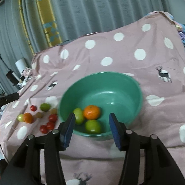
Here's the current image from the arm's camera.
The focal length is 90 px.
Which one is more distant from the lens: point (x=70, y=74) or the cloth near (x=149, y=68)?
Point (x=70, y=74) is further away.
Which one is less deep in the scene, the teal bowl near (x=120, y=91) or point (x=63, y=157)?
Point (x=63, y=157) is in front.
Depth estimate for point (x=130, y=22), please. Measure in cm.
Around 66.0 cm.
